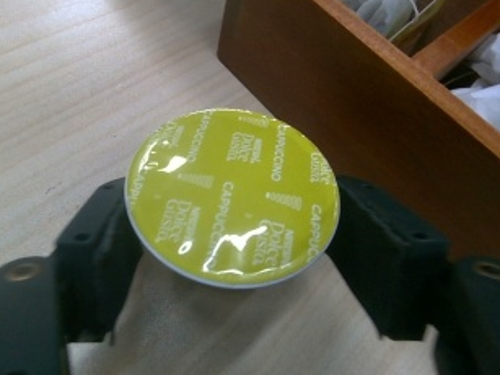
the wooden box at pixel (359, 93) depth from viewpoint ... 10.4 centimetres
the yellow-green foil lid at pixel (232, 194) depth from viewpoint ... 7.7 centimetres
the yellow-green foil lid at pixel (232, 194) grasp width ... 4.7 centimetres
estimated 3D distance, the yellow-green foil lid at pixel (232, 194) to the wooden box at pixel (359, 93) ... 5.6 centimetres
